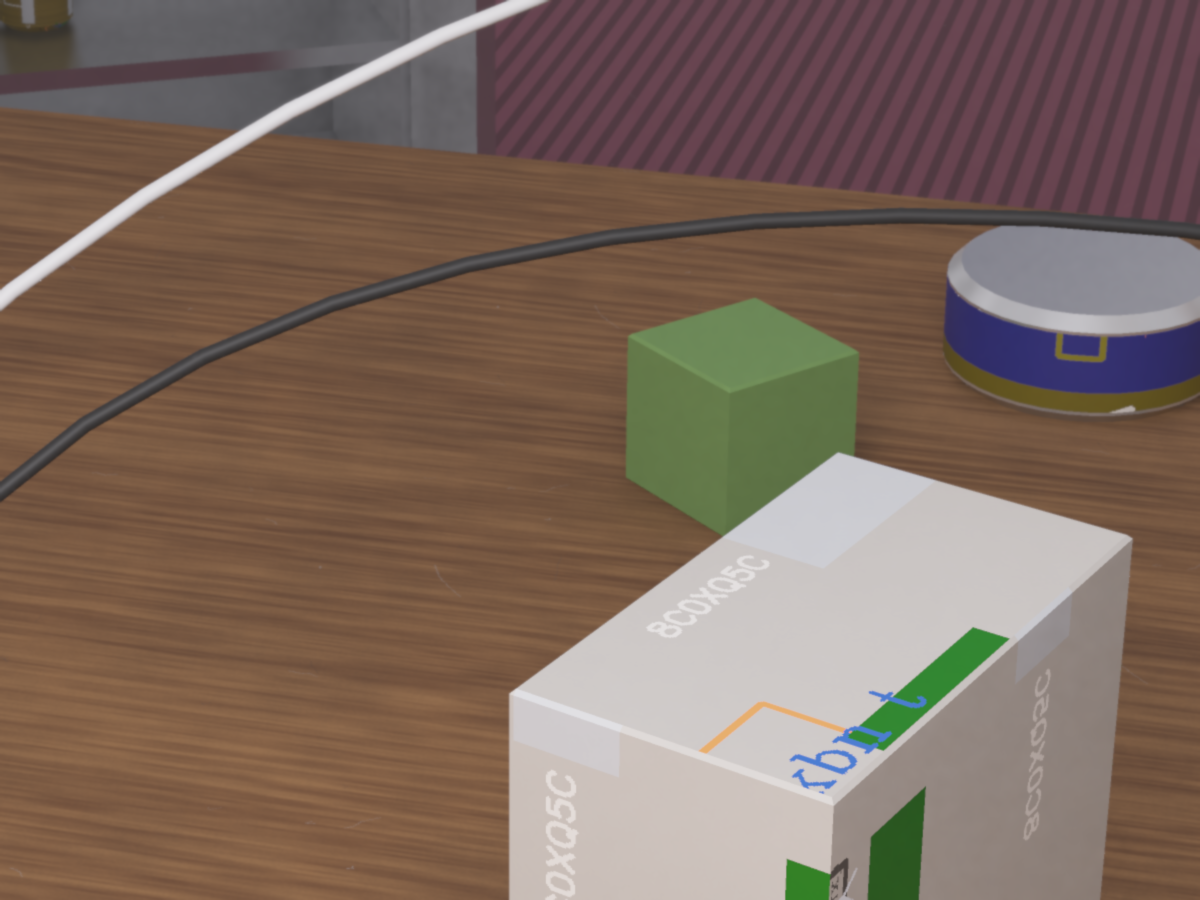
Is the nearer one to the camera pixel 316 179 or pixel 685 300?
pixel 685 300

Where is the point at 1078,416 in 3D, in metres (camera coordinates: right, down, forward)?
(0.143, -0.010, 1.002)

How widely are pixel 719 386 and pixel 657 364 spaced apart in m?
0.028

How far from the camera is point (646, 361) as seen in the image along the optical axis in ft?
3.096

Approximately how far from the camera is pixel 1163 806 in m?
0.812

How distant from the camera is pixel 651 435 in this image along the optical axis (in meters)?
0.951

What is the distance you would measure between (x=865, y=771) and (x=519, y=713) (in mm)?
57

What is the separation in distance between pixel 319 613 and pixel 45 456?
0.219 meters

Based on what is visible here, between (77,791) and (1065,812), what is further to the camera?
(77,791)

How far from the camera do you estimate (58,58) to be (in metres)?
2.712

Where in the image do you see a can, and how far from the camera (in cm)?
(1075, 322), 99.1 cm

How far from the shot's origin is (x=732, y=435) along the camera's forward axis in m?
0.921

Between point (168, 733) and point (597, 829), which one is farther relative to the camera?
point (168, 733)

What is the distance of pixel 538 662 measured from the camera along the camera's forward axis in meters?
0.872

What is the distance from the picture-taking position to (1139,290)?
1.008 meters

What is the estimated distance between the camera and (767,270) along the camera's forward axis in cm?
110.9

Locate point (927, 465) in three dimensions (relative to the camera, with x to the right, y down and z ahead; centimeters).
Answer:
(9.6, 0.5, 97.9)

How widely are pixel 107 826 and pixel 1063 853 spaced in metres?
0.295
